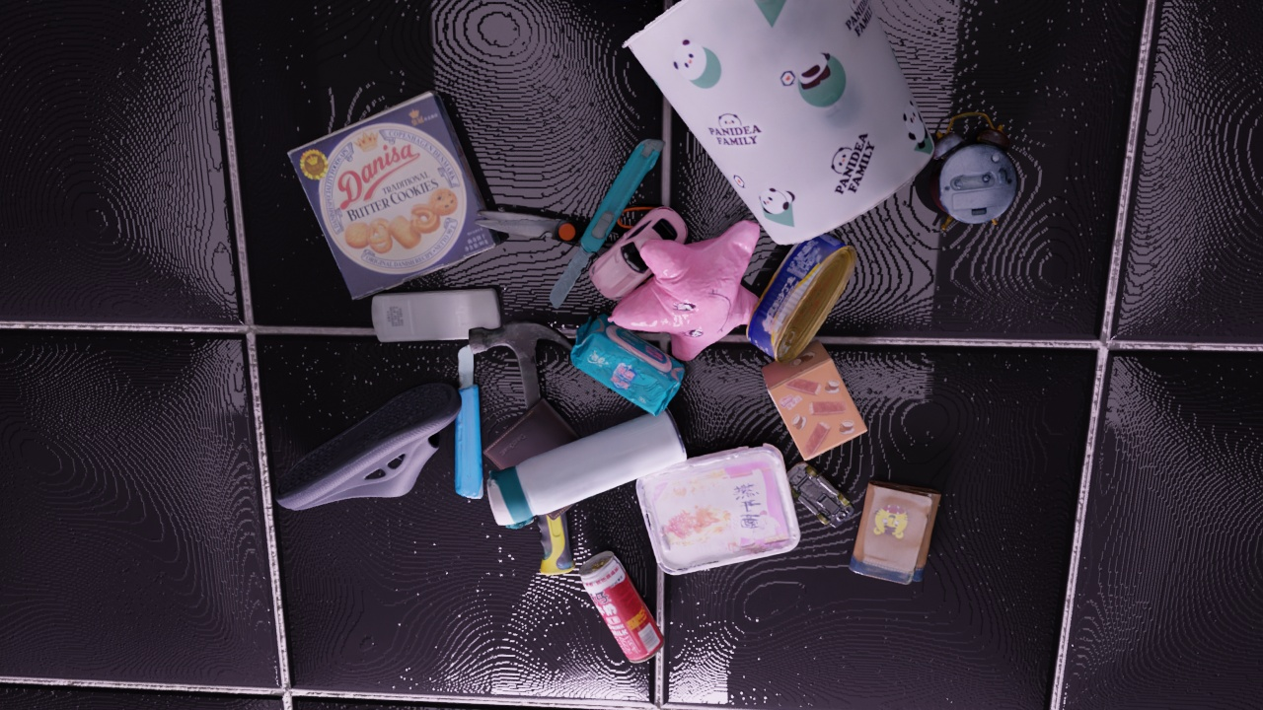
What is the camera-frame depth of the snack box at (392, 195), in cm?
102.0
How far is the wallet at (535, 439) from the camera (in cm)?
106.0
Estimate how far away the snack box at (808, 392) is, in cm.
101.9
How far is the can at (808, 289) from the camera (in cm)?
99.6
